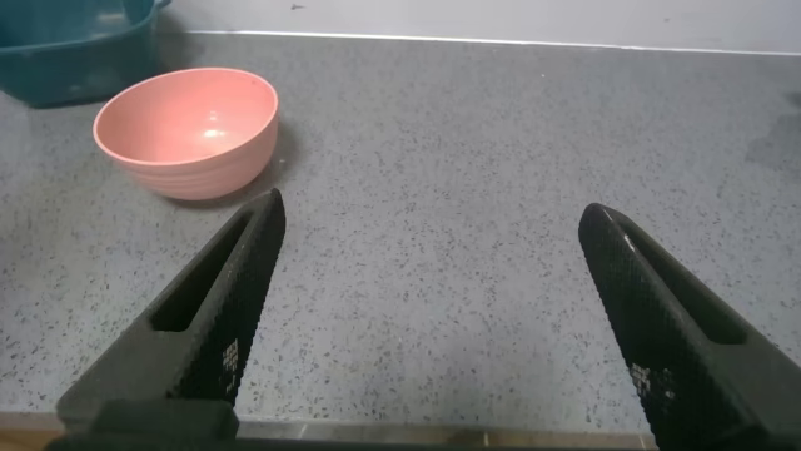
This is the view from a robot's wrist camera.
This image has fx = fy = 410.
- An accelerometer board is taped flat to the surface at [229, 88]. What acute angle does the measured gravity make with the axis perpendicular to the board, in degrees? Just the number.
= 69
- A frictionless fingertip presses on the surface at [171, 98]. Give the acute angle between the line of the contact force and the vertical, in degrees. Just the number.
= 76
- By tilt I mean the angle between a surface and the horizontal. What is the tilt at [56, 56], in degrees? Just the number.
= 73
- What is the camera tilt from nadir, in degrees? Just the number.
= 43
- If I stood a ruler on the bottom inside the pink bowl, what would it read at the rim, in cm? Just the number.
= 6.0
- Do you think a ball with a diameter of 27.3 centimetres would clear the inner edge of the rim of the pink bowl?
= no
